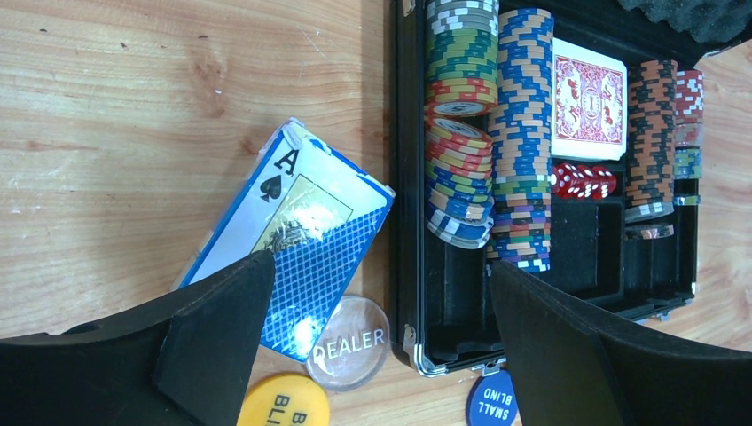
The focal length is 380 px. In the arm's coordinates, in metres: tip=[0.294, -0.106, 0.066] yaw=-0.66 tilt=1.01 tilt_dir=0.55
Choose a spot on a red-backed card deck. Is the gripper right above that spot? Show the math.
Red-backed card deck: pixel (588, 98)
Spot straight below the gripper: (343, 258)
Error right in the picture: about 0.170 m
Error up in the picture: about 0.105 m
Picture right, in the arm's axes = (cos(yaw), sin(yaw)) = (cos(-0.66), sin(-0.66)) = (0.790, -0.613)
Picture up, in the arm's axes = (-sin(yaw), cos(yaw)) = (0.613, 0.790)
Move = error right * picture right + error up * picture up = 0.170 * (0.790, -0.613) + 0.105 * (0.613, 0.790) = (0.199, -0.021) m
New position = tip + move = (0.294, -0.106) + (0.199, -0.021) = (0.493, -0.127) m
Length of the move = sqrt(0.199^2 + (-0.021)^2) = 0.200 m
Lined up (within 0.02 m)? 0.200 >= 0.02, so no
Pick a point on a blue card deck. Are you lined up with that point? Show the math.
Blue card deck: pixel (293, 240)
Spot straight below the gripper: (343, 258)
Error right in the picture: about -0.025 m
Error up in the picture: about 0.009 m
Picture right, in the arm's axes = (cos(yaw), sin(yaw)) = (cos(-0.66), sin(-0.66)) = (0.790, -0.613)
Picture up, in the arm's axes = (-sin(yaw), cos(yaw)) = (0.613, 0.790)
Move = error right * picture right + error up * picture up = -0.025 * (0.790, -0.613) + 0.009 * (0.613, 0.790) = (-0.014, 0.022) m
New position = tip + move = (0.294, -0.106) + (-0.014, 0.022) = (0.280, -0.084) m
Length of the move = sqrt((-0.014)^2 + 0.022^2) = 0.026 m
Lined up (within 0.02 m)? 0.026 >= 0.02, so no
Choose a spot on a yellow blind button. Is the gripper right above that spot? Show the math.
Yellow blind button: pixel (284, 404)
Spot straight below the gripper: (343, 258)
Error right in the picture: about -0.021 m
Error up in the picture: about -0.072 m
Picture right, in the arm's axes = (cos(yaw), sin(yaw)) = (cos(-0.66), sin(-0.66)) = (0.790, -0.613)
Picture up, in the arm's axes = (-sin(yaw), cos(yaw)) = (0.613, 0.790)
Move = error right * picture right + error up * picture up = -0.021 * (0.790, -0.613) + (-0.072) * (0.613, 0.790) = (-0.061, -0.044) m
New position = tip + move = (0.294, -0.106) + (-0.061, -0.044) = (0.233, -0.150) m
Length of the move = sqrt((-0.061)^2 + (-0.044)^2) = 0.075 m
Lined up (within 0.02 m)? 0.075 >= 0.02, so no
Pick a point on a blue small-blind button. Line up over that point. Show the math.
Blue small-blind button: pixel (492, 404)
Spot straight below the gripper: (343, 258)
Error right in the picture: about 0.123 m
Error up in the picture: about -0.102 m
Picture right, in the arm's axes = (cos(yaw), sin(yaw)) = (cos(-0.66), sin(-0.66)) = (0.790, -0.613)
Picture up, in the arm's axes = (-sin(yaw), cos(yaw)) = (0.613, 0.790)
Move = error right * picture right + error up * picture up = 0.123 * (0.790, -0.613) + (-0.102) * (0.613, 0.790) = (0.035, -0.156) m
New position = tip + move = (0.294, -0.106) + (0.035, -0.156) = (0.329, -0.262) m
Length of the move = sqrt(0.035^2 + (-0.156)^2) = 0.160 m
Lined up already (within 0.02 m)? 0.160 >= 0.02, so no
